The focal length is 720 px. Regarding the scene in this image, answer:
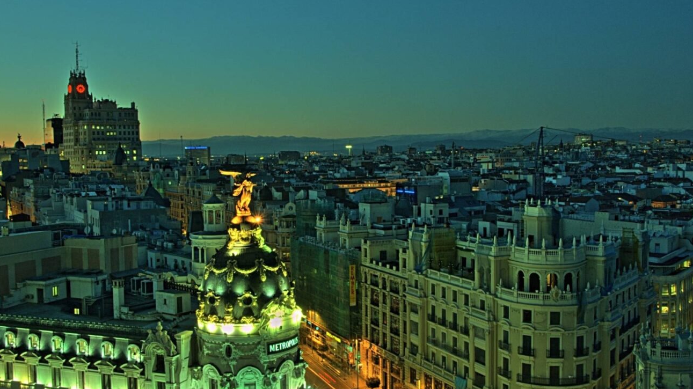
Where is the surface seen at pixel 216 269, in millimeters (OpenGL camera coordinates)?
(-8611, -4926, -47589)

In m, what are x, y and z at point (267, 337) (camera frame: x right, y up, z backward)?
(-5.11, -9.25, -46.69)

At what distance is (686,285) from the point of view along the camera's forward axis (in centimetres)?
7531

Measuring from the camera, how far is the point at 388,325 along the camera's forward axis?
254 feet

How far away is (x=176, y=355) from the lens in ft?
156

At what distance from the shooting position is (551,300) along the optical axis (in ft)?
186

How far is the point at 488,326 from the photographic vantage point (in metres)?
60.6

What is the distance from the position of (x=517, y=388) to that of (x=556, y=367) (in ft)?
11.8

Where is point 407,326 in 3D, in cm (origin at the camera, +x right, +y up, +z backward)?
(621, -1340, -7312)

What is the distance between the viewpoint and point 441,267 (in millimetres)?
71323

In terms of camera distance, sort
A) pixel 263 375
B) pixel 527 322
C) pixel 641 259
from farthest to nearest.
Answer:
pixel 641 259
pixel 527 322
pixel 263 375

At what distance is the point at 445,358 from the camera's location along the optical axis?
67.7 metres

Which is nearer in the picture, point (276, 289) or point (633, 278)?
point (276, 289)

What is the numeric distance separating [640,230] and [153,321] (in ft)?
152

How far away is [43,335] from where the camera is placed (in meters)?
51.5

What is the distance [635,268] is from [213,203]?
39.8 m

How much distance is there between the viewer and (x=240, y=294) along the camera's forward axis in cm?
4694

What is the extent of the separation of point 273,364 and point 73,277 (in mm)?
26805

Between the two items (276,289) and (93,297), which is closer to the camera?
(276,289)

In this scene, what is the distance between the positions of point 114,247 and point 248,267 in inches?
1219

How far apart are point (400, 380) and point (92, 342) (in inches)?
1390

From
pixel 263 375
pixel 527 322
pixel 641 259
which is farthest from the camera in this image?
pixel 641 259

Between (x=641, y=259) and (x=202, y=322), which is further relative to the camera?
(x=641, y=259)
